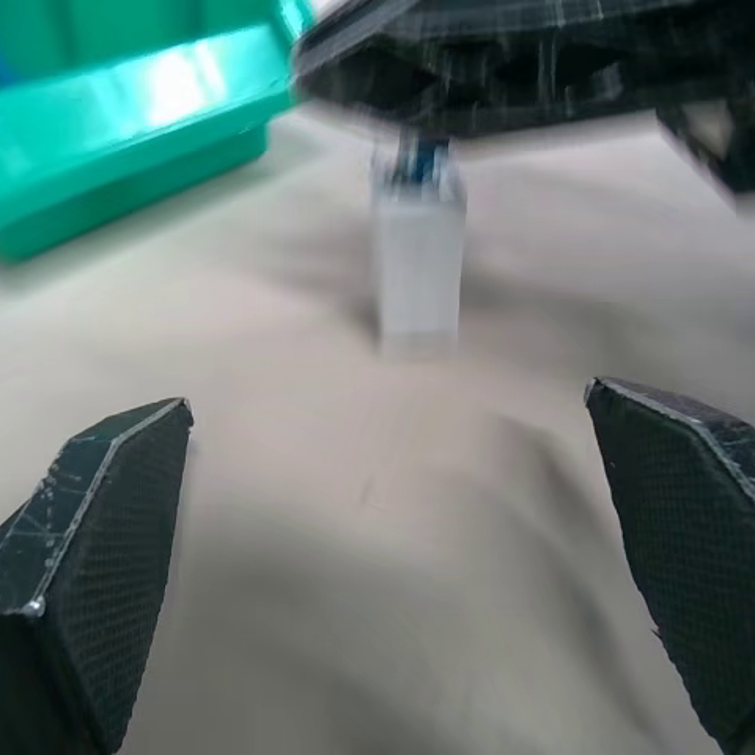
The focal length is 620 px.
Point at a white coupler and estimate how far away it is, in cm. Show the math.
Pixel: (416, 260)
Opposite edges: (373, 244), (463, 244)
Span in pixels = 463 - 373 = 90 px
True span ≈ 1.8 cm
Distance = focal length * true span / span in pixels = 620 * 1.8 / 90 = 12.4 cm
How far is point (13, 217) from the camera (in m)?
0.147
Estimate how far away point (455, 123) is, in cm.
10.2
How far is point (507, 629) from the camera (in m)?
0.091
